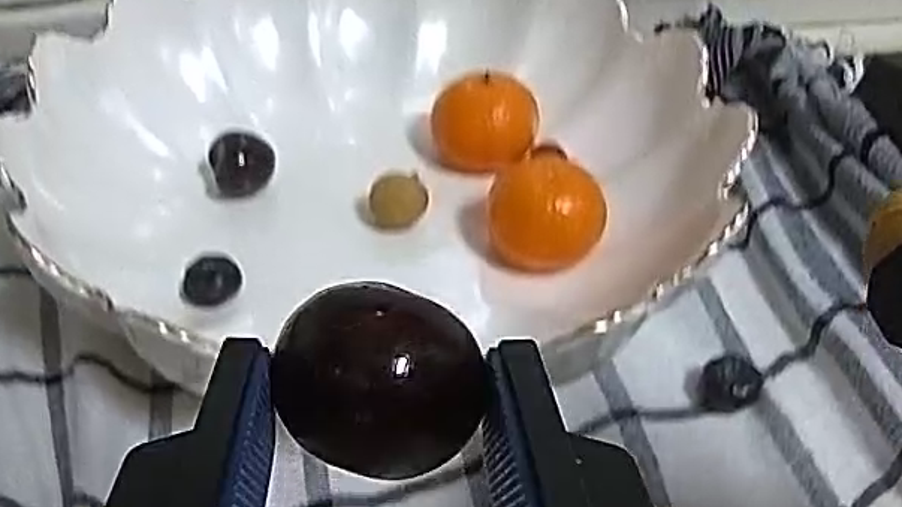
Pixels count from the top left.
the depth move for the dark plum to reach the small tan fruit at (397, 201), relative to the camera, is farther
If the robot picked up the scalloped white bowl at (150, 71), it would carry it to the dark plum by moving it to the right in the frame.
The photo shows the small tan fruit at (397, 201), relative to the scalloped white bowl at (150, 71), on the right.
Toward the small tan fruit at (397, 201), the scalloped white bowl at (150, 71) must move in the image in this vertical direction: down.
